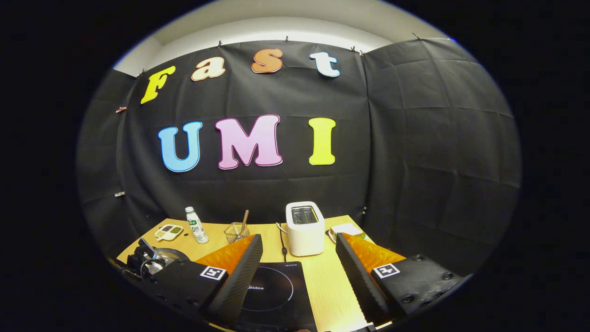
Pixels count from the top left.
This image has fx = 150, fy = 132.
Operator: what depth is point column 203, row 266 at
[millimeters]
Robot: I'd estimate 61 mm.
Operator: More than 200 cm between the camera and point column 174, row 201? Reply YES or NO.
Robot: NO
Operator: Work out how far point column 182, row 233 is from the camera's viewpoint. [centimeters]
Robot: I'd estimate 57.3 cm.
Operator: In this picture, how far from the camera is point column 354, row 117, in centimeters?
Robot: 97.4 cm or so.
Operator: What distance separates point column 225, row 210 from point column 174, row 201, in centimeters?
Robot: Around 41.0 cm.
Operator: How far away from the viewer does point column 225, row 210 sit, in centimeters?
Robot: Roughly 84.5 cm from the viewpoint.
